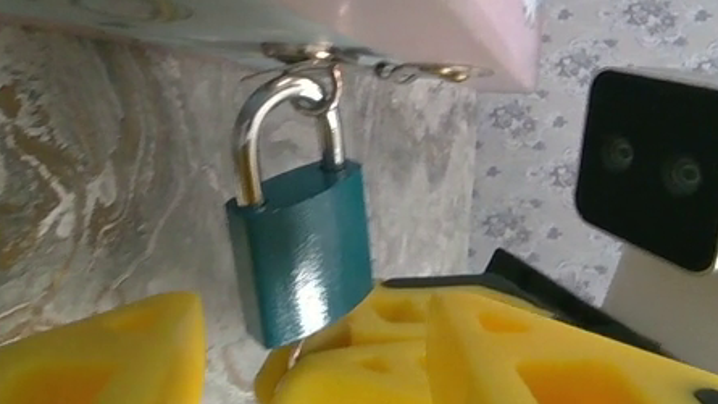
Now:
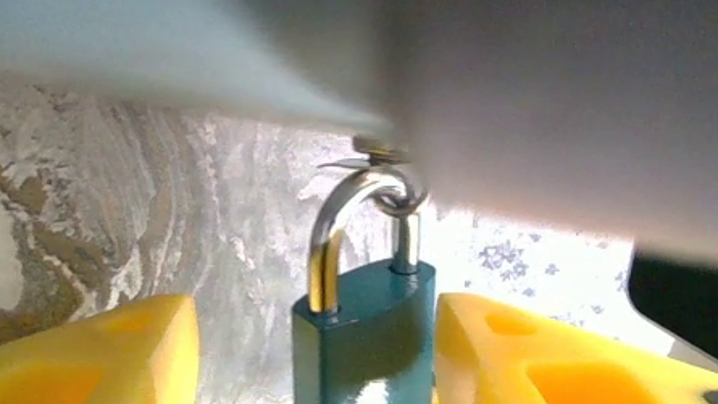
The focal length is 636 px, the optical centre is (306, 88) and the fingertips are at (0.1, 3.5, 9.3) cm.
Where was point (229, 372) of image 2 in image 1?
[214, 298]
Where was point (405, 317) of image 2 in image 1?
[331, 205]
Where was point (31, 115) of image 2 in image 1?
[3, 32]
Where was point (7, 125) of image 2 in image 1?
out of view
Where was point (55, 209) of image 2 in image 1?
[30, 116]
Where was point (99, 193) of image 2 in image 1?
[69, 107]
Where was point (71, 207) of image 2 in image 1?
[45, 116]
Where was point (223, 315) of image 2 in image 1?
[200, 237]
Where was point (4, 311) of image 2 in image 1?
out of view
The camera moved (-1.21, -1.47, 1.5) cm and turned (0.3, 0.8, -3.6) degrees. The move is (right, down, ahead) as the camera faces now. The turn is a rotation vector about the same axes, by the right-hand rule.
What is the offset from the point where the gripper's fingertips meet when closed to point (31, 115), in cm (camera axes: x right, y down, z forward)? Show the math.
Match in image 1: (3, 32)
Lens distortion: small
Without the rotation = (3, 32) rotated by (-0.3, -0.8, 3.6) degrees = (-4, 16)
Disparity in y = 16 - 115 = -99 px
Pixels from centre = 16 - 88 = -72 px
Depth = (focal length * move down - pixels from centre * move ahead) / disparity = (636 * (-1.47) - (-72) * 1.5) / (-99) = (-934.92 - (-108)) / (-99) = -826.92 / (-99) = 8.4 cm
Right of the camera = (x - centre x) * depth / focal length = (31 - 306) * 8.4 / 636 = -3.6 cm
Down from the camera = (y - centre y) * depth / focal length = (115 - 88) * 8.4 / 636 = 0.4 cm
From the fingertips = (right, down, depth) - fingertips = (-3.6, 0.4, 8.4) - (0.1, 3.5, 9.3) = (-3.7, -3.1, -0.9) cm
Would the fingertips close on that exact spot? no
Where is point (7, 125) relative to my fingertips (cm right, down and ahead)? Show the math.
Match in image 1: out of view, so can't triangulate
Depth ≈ 7.9 cm
Right of the camera = (x - centre x) * depth / focal length = (7 - 306) * 7.9 / 636 = -3.7 cm
Down from the camera = (y - centre y) * depth / focal length = (125 - 88) * 7.9 / 636 = 0.5 cm
From the fingertips = (right, down, depth) - fingertips = (-3.7, 0.5, 7.9) - (0.1, 3.5, 9.3) = (-3.8, -3.0, -1.4) cm
Would the fingertips close on that exact spot? no
